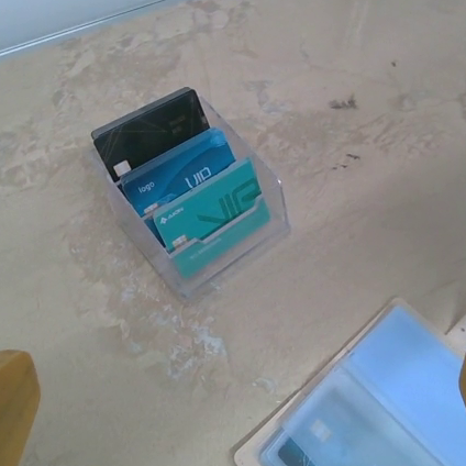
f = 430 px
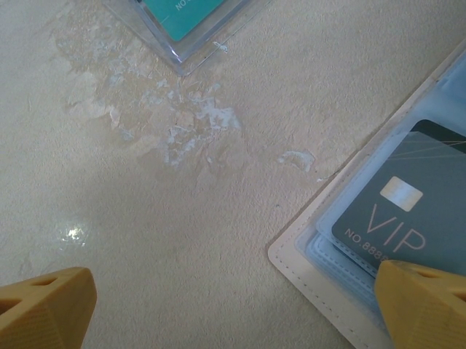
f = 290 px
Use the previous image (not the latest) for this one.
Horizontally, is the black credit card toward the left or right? Left.
